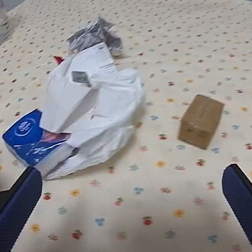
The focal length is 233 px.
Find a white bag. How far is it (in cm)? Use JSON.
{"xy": [101, 106], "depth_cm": 20.0}
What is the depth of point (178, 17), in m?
0.46
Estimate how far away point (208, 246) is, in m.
0.14
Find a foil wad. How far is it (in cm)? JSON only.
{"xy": [93, 34], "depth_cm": 30.3}
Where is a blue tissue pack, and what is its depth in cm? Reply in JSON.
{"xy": [33, 140], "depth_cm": 19.4}
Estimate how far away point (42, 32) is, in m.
0.45
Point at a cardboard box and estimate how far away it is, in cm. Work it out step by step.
Pixel: (201, 121)
Opposite edges: (183, 114), (217, 128)
Apparent span = sqrt((217 - 183)^2 + (128 - 114)^2) = 37 px
True span: about 3.4 cm
Distance from the camera = focal length * true span / apparent span = 233 * 3.4 / 37 = 21.4 cm
